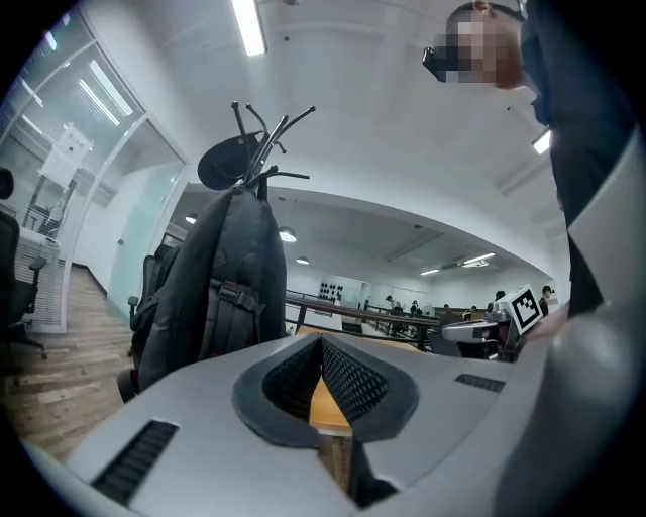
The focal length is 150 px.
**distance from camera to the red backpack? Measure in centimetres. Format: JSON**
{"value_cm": null}

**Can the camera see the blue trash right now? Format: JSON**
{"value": false}

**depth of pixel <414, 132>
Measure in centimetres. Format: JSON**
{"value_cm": 181}

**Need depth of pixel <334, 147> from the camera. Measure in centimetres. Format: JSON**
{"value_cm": 188}

